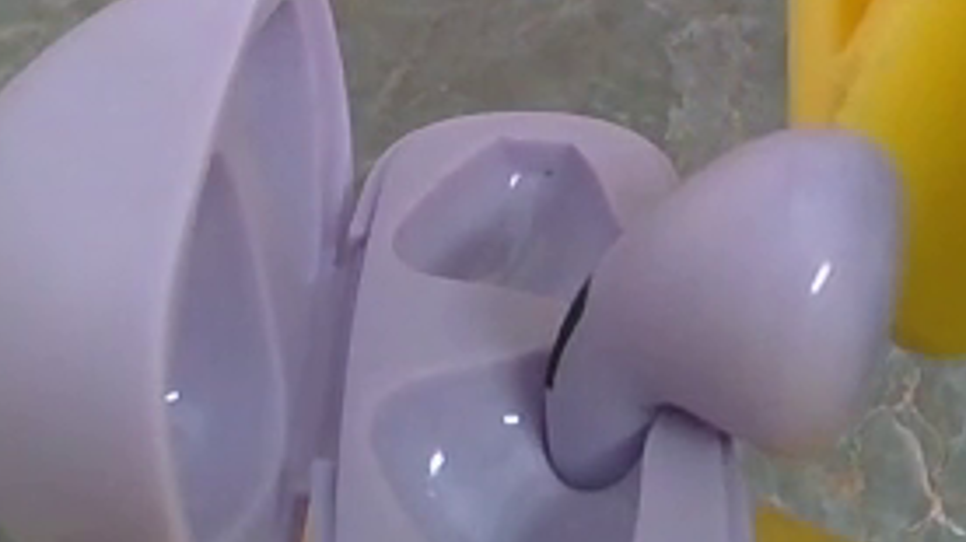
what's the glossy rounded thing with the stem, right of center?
A wireless earbud
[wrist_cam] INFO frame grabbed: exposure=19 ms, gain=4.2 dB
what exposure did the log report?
19 ms
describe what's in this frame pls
An open pale purple earbud case with one earbud sitting in it, on a grey-green marbled surface with yellow objects at the right edge.
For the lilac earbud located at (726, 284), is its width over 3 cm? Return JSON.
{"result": false}
